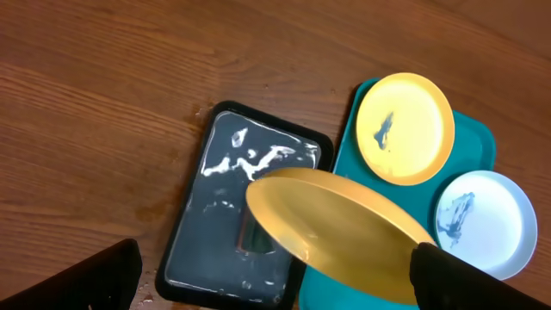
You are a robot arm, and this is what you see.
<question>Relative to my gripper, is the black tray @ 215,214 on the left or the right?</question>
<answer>left</answer>
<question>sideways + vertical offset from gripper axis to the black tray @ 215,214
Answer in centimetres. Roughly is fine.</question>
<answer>left by 9, down by 18</answer>
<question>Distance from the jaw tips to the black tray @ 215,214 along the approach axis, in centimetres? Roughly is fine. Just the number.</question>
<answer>25</answer>
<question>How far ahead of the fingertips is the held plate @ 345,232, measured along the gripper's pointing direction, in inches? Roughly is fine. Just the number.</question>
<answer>5</answer>
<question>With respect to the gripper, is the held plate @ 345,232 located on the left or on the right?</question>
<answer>right</answer>
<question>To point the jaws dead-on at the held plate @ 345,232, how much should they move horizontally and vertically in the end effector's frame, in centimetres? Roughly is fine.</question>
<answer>right by 7, down by 11</answer>
